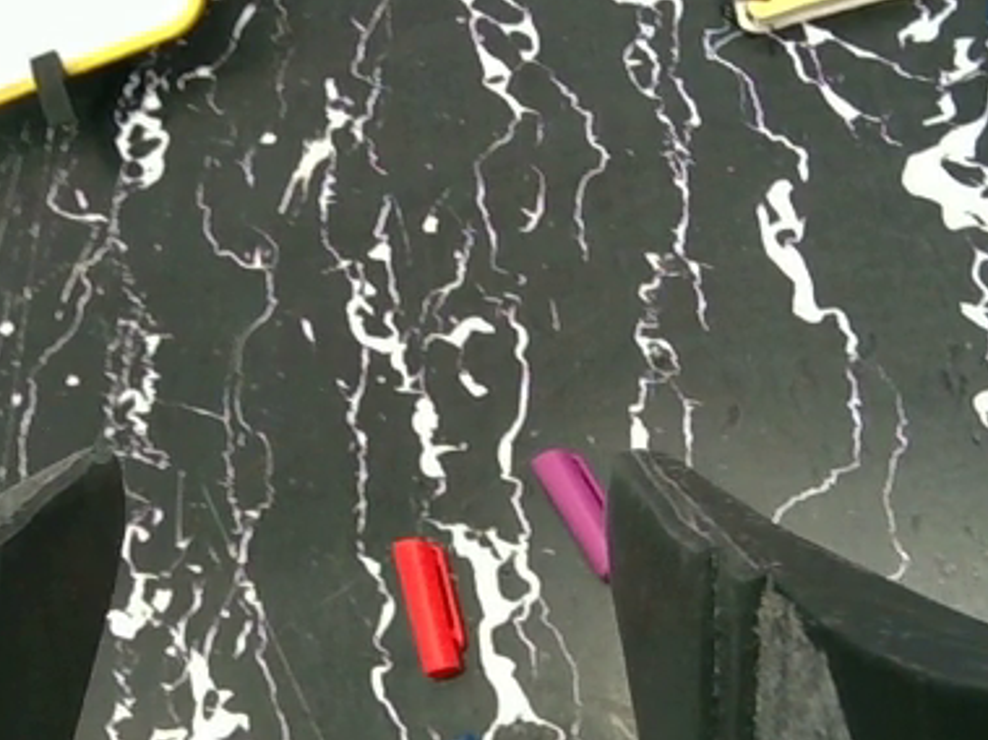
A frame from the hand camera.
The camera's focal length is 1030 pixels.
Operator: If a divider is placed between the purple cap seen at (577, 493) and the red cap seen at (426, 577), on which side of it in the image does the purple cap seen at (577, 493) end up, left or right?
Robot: right
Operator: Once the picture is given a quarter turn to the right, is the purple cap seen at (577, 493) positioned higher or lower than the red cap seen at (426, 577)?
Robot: lower
